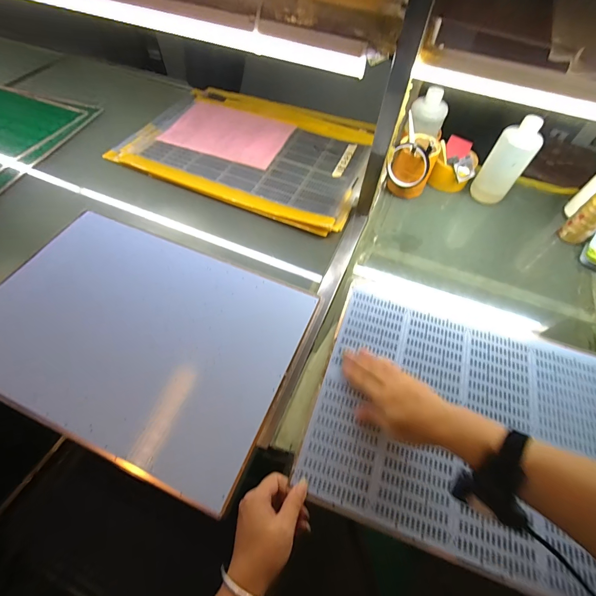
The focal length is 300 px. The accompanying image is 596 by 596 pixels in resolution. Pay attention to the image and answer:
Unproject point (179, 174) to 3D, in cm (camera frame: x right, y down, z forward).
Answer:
(-26.2, -27.4, 67.5)

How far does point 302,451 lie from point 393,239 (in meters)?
0.438

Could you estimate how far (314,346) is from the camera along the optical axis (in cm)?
49.3

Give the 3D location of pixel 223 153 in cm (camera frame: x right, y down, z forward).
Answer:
(-17.7, -34.6, 73.0)

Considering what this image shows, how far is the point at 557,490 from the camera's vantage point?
258 mm

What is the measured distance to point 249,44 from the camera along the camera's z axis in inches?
18.08

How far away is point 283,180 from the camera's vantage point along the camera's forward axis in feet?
2.250

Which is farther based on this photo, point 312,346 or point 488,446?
point 312,346

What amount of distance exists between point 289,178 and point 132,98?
1.823 feet

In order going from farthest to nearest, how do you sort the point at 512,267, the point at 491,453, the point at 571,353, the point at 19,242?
1. the point at 512,267
2. the point at 19,242
3. the point at 571,353
4. the point at 491,453

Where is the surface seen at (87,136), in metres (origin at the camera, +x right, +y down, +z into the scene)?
(-0.567, -0.435, 0.822)

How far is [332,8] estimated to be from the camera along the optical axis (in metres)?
0.411

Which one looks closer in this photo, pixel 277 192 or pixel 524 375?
pixel 524 375

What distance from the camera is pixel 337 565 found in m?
0.475

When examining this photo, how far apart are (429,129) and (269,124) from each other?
1.315ft

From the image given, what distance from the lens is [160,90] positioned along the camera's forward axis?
2.946 feet

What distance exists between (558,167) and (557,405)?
3.002ft

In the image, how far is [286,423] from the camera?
43.3cm

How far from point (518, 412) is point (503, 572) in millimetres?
198

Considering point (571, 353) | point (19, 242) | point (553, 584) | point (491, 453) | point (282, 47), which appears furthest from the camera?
point (19, 242)

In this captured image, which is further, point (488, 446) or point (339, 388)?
point (339, 388)

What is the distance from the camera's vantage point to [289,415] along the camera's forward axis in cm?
43.8

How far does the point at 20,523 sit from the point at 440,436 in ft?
3.302
